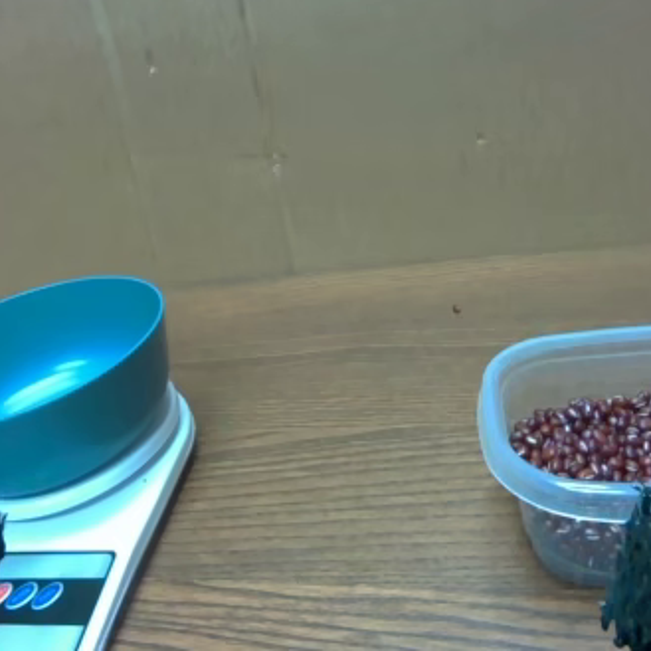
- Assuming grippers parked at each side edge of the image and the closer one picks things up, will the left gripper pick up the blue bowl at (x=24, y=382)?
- yes
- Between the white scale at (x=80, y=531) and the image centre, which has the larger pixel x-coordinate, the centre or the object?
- the centre
